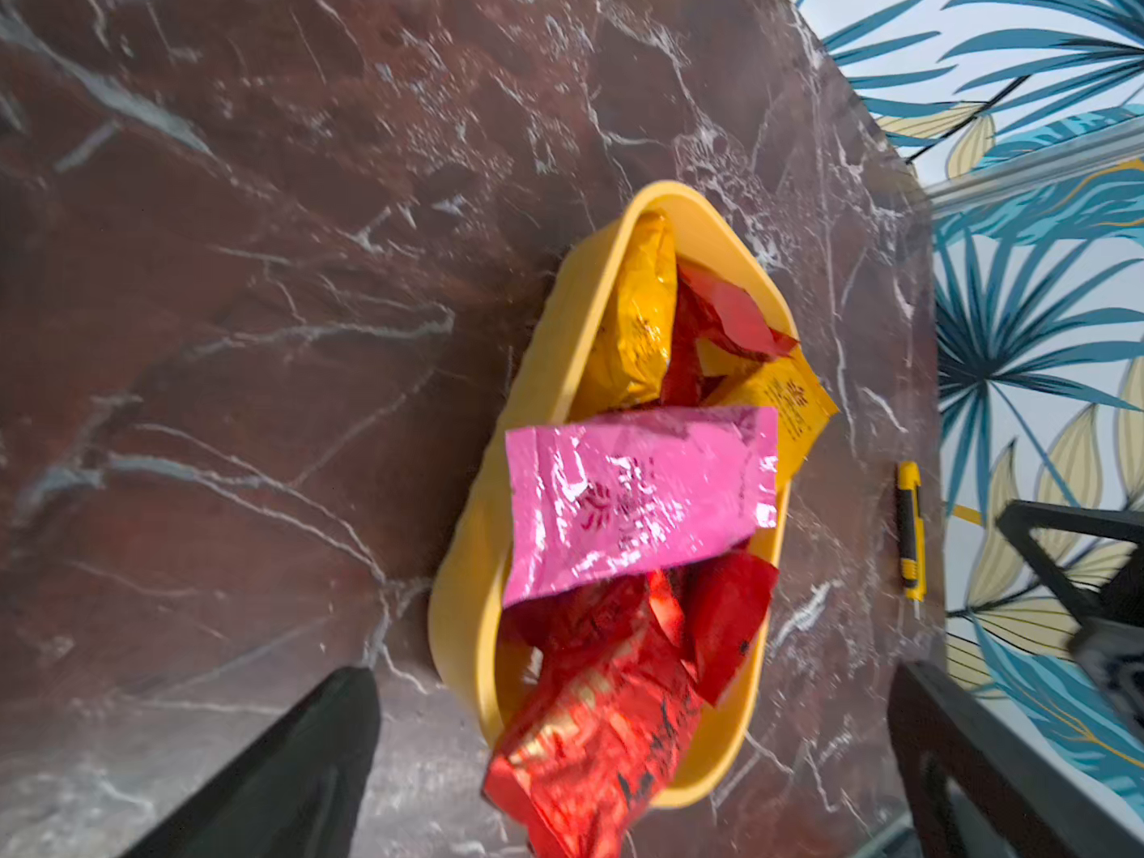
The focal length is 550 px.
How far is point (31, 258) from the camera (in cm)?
15.4
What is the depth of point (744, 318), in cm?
26.3
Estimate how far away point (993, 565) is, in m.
0.721
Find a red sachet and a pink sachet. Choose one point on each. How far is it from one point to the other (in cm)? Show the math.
Red sachet: at (728, 584), depth ≈ 21.7 cm
Pink sachet: at (642, 489), depth ≈ 18.7 cm
Difference across the image ≈ 5.4 cm
Depth difference = 21.7 - 18.7 = 3.0 cm
Total distance = sqrt(difference across the image^2 + depth difference^2) = sqrt(5.4^2 + 3.0^2) = 6.2 cm
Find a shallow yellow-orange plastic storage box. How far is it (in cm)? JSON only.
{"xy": [480, 665], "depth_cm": 16.8}
